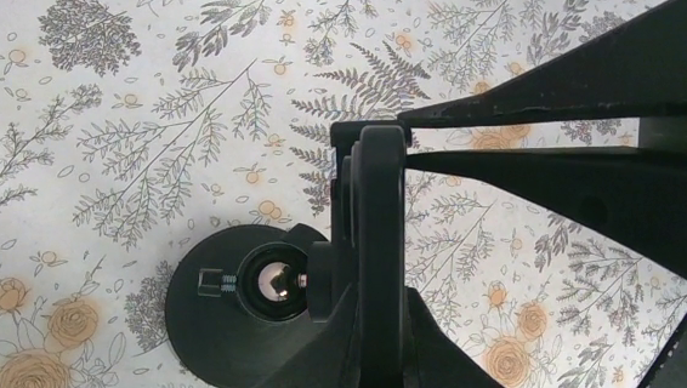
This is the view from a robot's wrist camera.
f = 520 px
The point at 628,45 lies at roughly 0.103 meters from the camera.
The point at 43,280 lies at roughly 0.340 meters from the camera.
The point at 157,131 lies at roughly 0.378 meters from the camera.
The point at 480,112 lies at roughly 0.144 meters from the camera.
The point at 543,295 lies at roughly 0.421 meters from the camera.
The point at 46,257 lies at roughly 0.343 meters from the camera.
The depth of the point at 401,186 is 0.090 meters.
